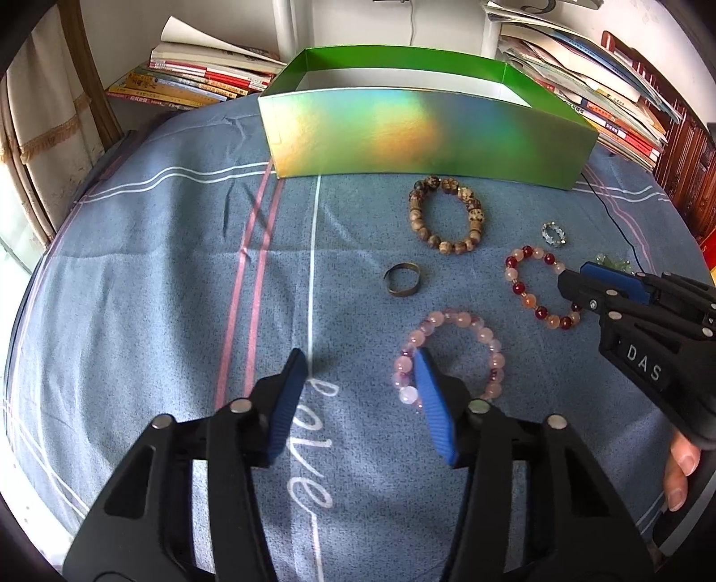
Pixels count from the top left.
Q: depth of the spot at 392,181
A: Approximately 20 centimeters
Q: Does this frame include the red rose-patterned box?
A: No
